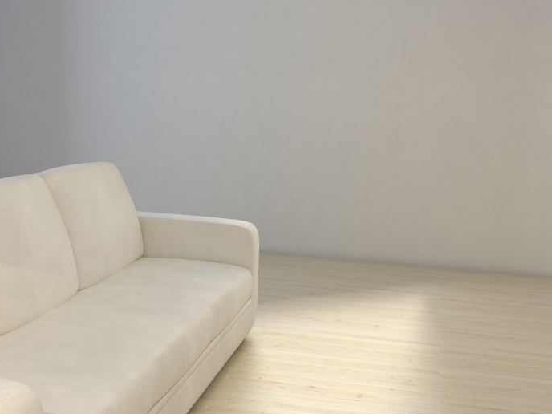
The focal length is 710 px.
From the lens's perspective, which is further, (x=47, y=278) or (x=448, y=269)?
(x=448, y=269)

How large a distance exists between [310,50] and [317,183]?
941mm

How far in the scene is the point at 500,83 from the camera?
189 inches

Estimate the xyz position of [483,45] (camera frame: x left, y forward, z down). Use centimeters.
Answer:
(-140, 478, -109)

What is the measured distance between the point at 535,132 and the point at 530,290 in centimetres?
107

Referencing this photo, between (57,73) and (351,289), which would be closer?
(351,289)

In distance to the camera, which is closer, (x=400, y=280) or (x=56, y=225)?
(x=56, y=225)

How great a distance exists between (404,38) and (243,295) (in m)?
2.47

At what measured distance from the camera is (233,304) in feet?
10.1

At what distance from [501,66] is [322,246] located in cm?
177

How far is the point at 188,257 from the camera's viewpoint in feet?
11.6

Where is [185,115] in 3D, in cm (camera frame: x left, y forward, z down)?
(67, 531, -68)

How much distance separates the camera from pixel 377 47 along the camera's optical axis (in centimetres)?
493

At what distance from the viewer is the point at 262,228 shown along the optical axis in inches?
209

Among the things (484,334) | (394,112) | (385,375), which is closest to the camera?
(385,375)

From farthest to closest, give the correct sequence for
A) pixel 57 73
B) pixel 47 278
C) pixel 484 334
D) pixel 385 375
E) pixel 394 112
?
pixel 57 73, pixel 394 112, pixel 484 334, pixel 385 375, pixel 47 278

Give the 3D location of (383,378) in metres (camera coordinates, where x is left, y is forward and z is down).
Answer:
(-0.47, 3.09, 0.75)

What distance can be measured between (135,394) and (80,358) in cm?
24

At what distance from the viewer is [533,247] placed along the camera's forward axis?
16.1 feet

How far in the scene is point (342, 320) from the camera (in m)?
3.84

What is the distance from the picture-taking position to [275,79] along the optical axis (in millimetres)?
5122

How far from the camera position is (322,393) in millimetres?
2914

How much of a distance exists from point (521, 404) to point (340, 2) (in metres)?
3.09
